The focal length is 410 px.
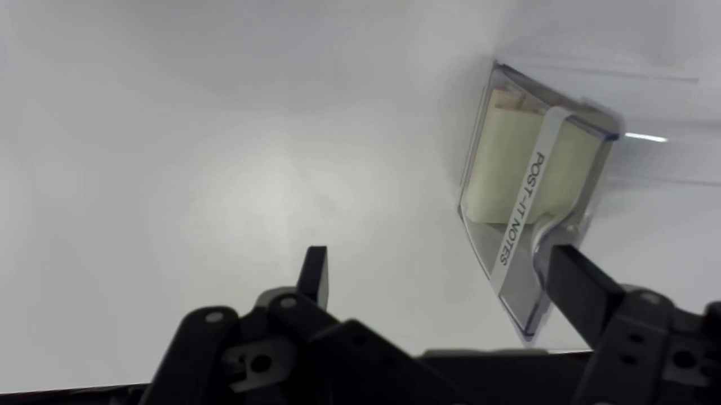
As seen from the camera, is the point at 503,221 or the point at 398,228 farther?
the point at 398,228

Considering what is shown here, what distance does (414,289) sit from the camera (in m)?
0.362

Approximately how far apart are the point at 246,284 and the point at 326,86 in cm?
18.0

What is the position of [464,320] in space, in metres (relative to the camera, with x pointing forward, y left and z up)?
(0.388, -0.095, -0.109)

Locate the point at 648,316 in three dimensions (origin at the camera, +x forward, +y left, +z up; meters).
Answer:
(0.105, -0.072, -0.028)

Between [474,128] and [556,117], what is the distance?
0.359ft

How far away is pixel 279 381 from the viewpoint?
4.44 inches

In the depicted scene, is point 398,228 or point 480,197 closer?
point 480,197

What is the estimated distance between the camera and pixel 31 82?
0.245 meters

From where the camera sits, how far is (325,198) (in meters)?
0.305

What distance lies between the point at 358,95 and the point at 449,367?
20.6 cm

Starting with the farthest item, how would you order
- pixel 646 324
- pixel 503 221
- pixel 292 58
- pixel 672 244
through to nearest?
pixel 672 244 > pixel 503 221 > pixel 292 58 > pixel 646 324

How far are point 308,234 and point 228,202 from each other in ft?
0.210

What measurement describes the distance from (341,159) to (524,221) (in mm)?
134

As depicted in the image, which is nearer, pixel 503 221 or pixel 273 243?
pixel 503 221

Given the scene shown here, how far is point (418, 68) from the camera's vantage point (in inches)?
10.22

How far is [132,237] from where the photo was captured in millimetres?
309

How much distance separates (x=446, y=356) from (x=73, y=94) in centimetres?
26.9

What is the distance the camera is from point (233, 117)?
267mm

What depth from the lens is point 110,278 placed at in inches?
12.93

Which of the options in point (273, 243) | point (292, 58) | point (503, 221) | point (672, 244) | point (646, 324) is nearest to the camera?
point (646, 324)

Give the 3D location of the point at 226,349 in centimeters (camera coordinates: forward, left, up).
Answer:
(10.1, 3.3, -3.5)

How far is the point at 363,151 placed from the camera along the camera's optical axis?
28.7 centimetres
